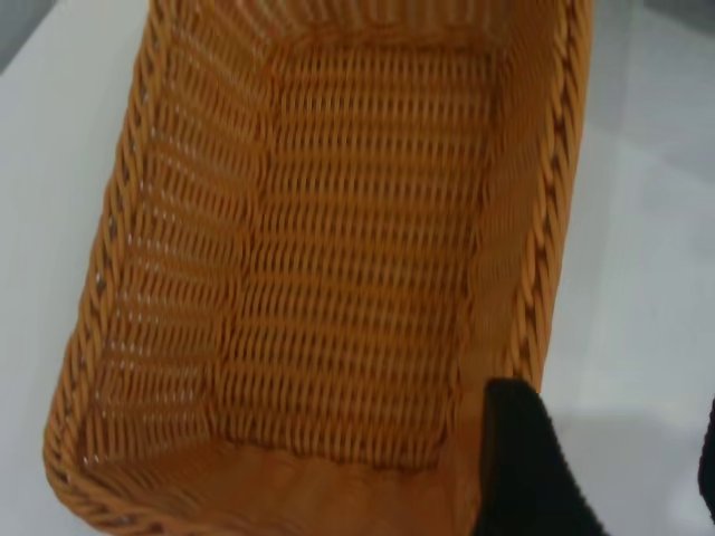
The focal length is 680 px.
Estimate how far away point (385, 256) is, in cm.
37.3
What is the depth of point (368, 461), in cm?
35.3
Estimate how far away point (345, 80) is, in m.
0.39
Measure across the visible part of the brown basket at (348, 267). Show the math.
Real span ~ 19.5 cm
Edges: (89, 267), (561, 267)
Span in pixels = 561 - 89 = 472 px
